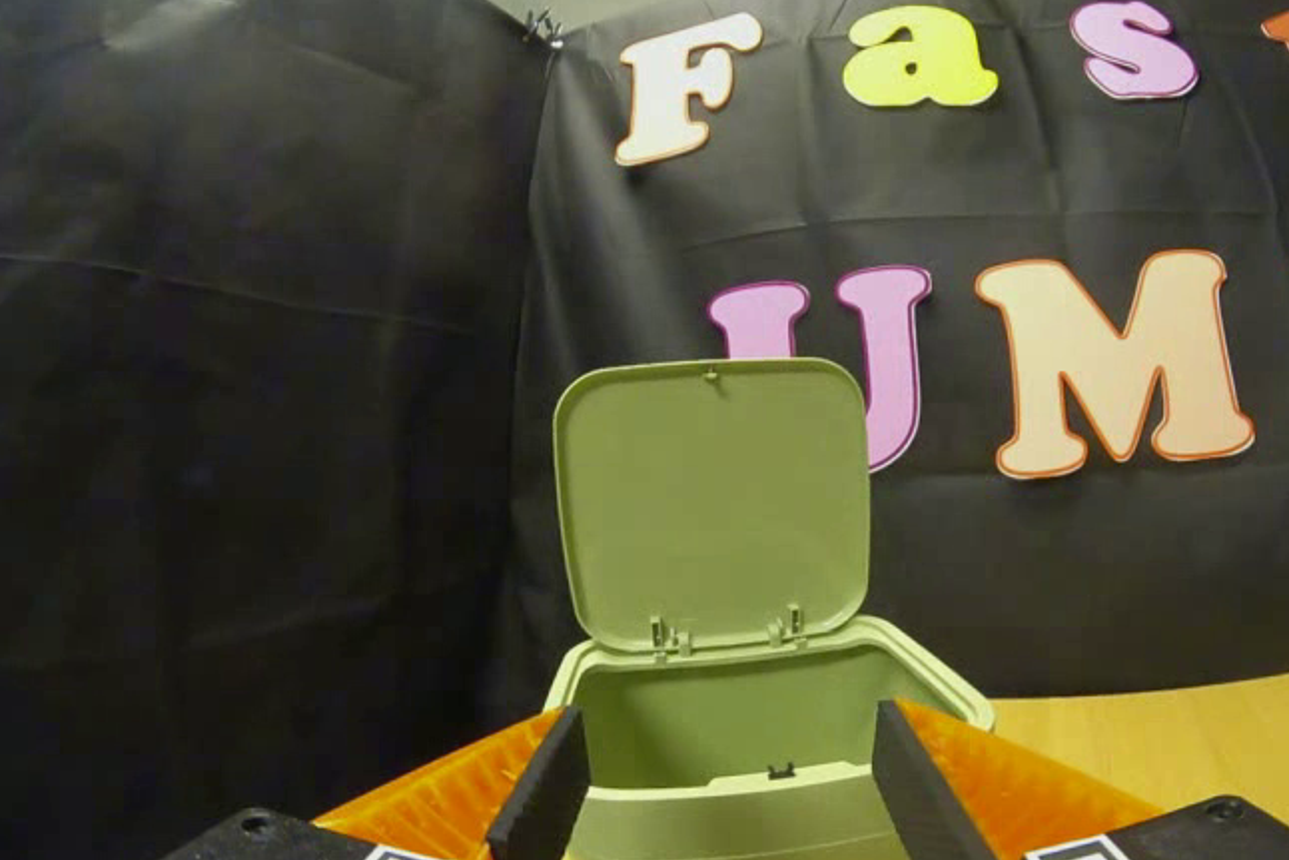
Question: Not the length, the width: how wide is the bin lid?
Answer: Approx. 19.1 centimeters.

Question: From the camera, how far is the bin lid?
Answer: Approx. 37.2 centimeters.

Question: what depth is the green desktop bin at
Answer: Approx. 39.1 centimeters.

